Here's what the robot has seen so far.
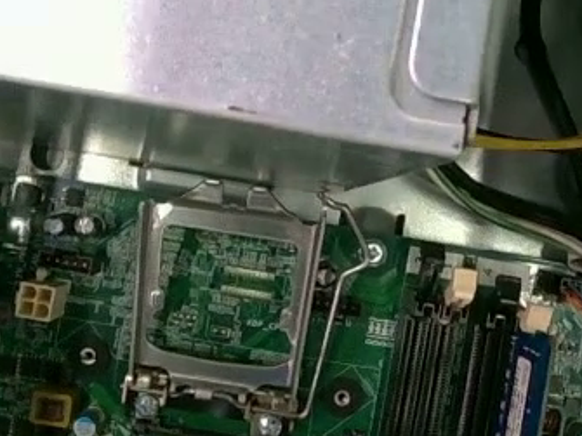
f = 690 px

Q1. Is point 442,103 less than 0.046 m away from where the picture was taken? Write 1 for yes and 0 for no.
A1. 0

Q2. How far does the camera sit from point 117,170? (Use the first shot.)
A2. 0.207 m

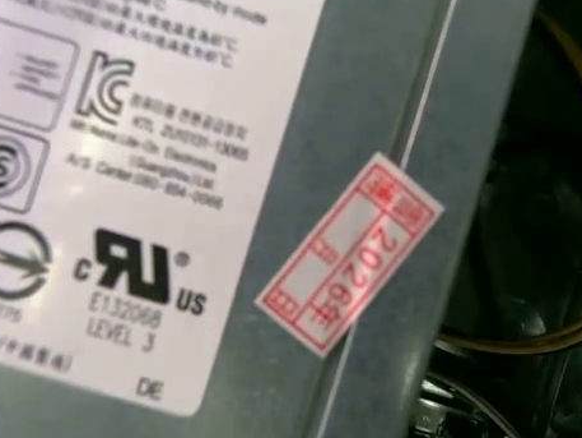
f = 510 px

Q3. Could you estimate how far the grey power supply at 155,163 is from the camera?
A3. 0.039 m

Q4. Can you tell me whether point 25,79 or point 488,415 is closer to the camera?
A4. point 25,79

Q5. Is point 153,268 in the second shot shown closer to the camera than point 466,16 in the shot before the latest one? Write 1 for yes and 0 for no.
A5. 1

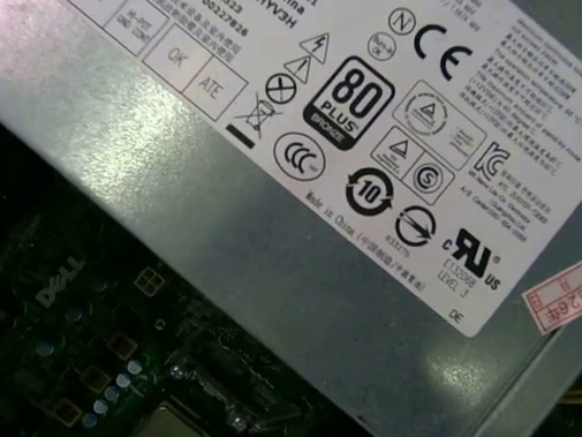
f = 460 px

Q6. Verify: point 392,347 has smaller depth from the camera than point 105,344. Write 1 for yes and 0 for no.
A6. 1

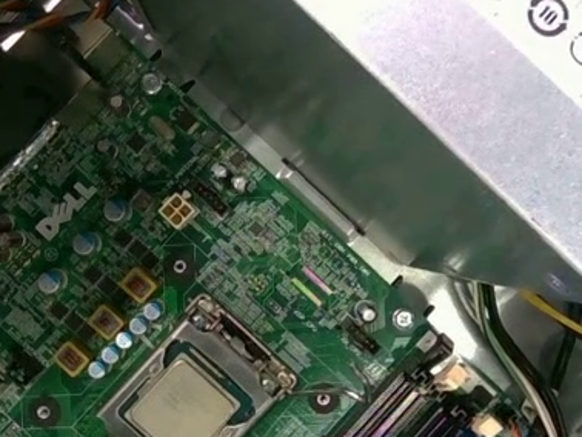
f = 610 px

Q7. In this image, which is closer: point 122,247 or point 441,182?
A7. point 441,182

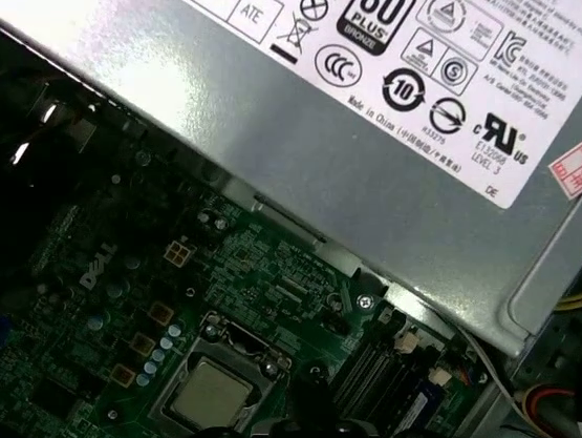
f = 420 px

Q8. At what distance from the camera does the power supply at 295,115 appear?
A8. 0.068 m

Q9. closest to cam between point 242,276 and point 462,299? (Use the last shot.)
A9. point 462,299

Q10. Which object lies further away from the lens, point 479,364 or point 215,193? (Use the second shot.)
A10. point 479,364

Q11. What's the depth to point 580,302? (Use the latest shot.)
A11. 0.156 m

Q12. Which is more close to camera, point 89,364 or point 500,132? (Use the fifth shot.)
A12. point 500,132

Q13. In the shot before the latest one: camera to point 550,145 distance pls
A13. 0.097 m

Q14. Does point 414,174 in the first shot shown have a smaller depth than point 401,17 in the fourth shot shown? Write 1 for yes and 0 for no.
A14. 0

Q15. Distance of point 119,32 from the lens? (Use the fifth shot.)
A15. 0.067 m

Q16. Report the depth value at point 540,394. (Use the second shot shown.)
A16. 0.190 m

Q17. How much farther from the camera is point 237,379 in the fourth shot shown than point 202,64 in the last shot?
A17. 0.160 m

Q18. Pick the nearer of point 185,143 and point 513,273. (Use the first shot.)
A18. point 185,143

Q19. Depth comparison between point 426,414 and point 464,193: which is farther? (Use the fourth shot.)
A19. point 426,414

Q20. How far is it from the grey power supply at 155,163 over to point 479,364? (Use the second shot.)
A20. 0.181 m

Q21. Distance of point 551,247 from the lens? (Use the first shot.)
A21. 0.210 m

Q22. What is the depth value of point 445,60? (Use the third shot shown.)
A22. 0.066 m

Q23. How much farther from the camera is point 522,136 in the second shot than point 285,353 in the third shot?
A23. 0.126 m

